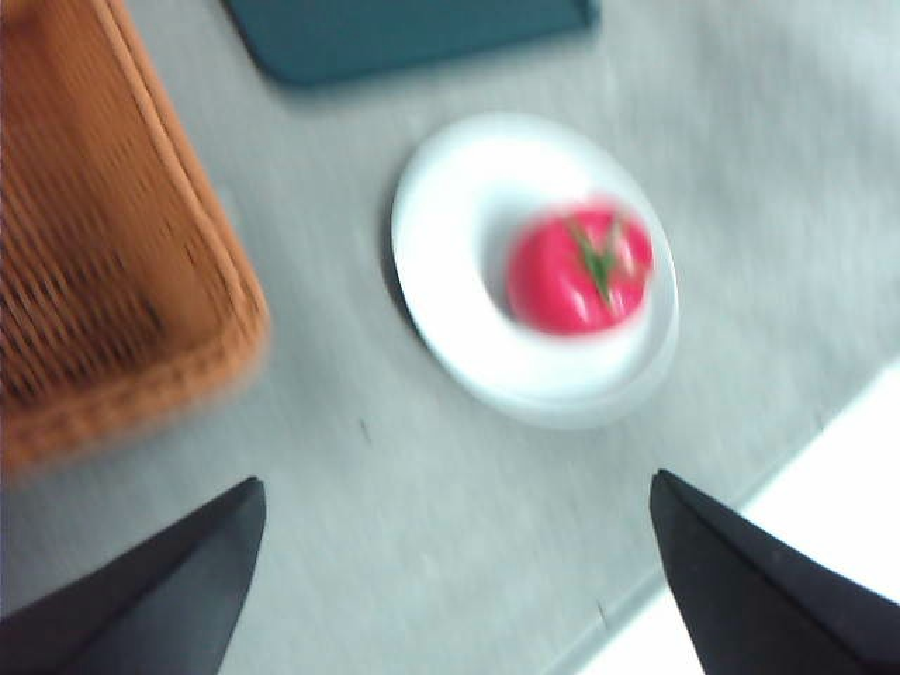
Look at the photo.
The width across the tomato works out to 8 cm.
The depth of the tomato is 34 cm.
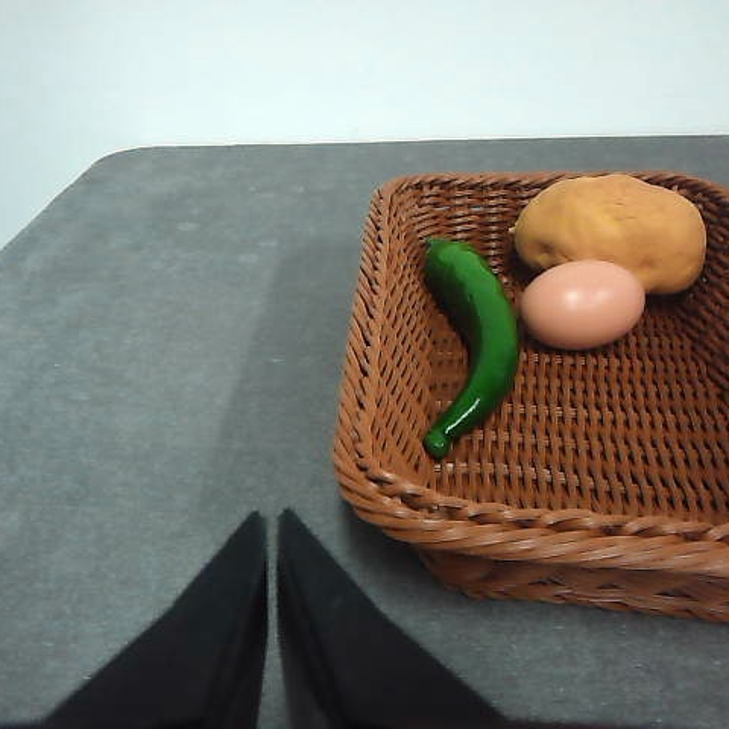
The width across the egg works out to 6 cm.
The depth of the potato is 35 cm.
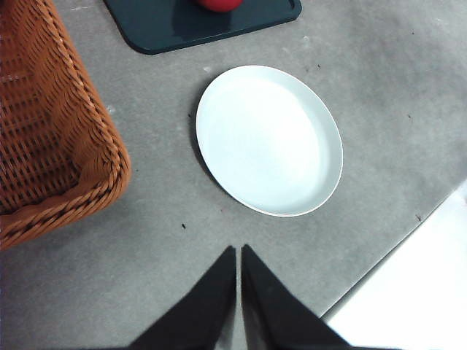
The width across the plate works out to 19 cm.
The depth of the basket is 30 cm.
